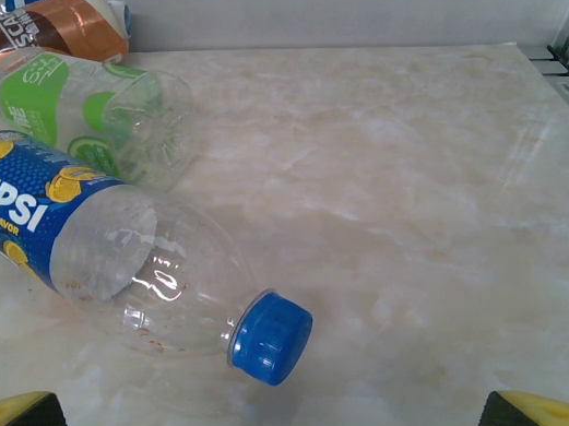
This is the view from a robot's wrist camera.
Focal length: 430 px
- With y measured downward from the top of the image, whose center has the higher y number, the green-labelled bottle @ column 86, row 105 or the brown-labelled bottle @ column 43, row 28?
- The green-labelled bottle.
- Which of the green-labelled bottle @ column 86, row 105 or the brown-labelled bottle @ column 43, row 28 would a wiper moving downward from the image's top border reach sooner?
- The brown-labelled bottle.
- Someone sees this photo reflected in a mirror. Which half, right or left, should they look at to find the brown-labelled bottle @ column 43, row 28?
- Right.
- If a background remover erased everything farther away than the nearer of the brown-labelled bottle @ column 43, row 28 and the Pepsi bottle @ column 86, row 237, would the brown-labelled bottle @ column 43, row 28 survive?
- No.
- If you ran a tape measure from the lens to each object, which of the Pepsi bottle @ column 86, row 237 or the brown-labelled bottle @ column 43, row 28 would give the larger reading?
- The brown-labelled bottle.
